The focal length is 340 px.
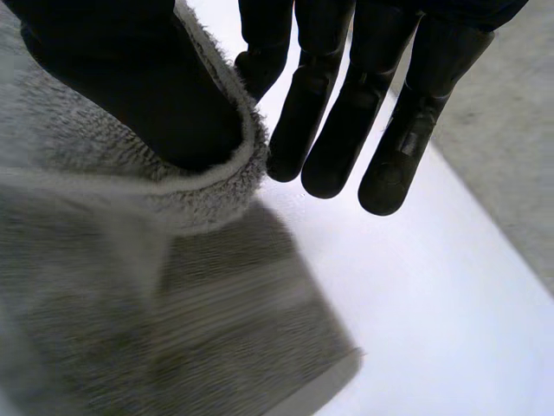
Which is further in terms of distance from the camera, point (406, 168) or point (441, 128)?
point (441, 128)

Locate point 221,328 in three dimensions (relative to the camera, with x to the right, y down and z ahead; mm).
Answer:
(-33, 78, 215)

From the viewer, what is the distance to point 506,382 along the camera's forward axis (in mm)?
358

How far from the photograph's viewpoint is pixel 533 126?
0.510 meters

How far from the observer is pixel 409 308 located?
326 millimetres

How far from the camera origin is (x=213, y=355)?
204 mm

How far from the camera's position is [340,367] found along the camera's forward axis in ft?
0.822

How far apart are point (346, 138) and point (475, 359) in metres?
0.335

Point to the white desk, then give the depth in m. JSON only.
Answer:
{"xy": [433, 329], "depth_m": 0.330}

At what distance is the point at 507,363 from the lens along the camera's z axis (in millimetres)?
376

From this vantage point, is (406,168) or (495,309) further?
(495,309)

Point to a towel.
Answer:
(131,287)

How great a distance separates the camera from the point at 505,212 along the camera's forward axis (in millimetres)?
564

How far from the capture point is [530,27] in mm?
484

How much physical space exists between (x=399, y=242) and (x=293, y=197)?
0.472ft

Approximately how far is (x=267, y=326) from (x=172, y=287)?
0.071m

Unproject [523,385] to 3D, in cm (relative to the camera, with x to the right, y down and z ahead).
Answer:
(27.5, 19.8, 37.3)

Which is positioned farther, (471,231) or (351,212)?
(471,231)

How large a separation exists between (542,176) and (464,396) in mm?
386
